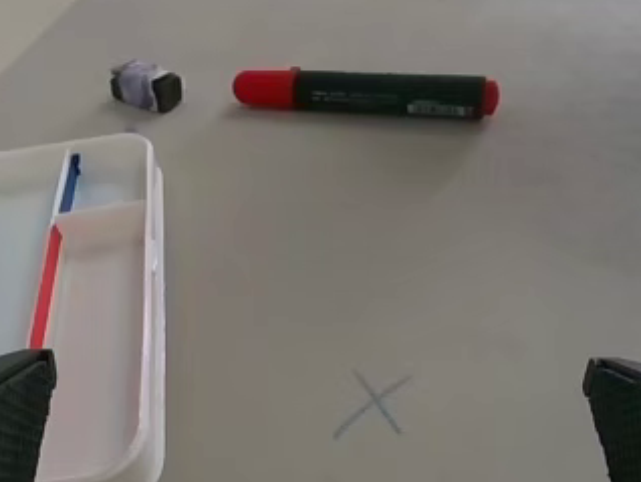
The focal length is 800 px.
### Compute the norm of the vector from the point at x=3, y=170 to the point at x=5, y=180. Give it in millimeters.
4

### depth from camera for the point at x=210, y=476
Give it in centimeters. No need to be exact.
21

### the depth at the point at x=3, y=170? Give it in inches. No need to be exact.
13

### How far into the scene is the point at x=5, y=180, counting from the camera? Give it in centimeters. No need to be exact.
34

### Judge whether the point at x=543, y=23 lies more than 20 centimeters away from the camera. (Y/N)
Y

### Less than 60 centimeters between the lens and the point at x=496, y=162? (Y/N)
Y

